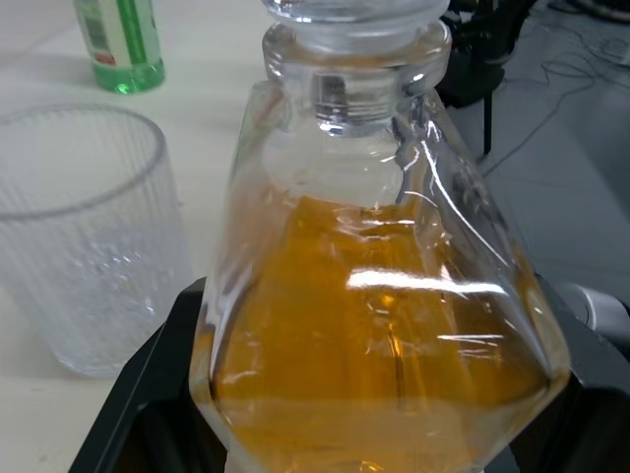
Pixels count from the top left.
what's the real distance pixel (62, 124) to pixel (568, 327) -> about 17.3 centimeters
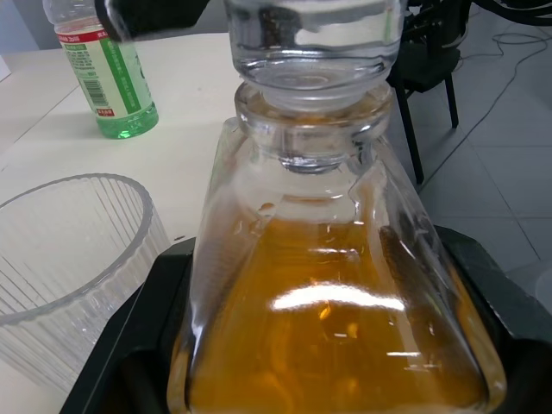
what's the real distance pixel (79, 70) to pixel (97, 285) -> about 29.4 centimeters
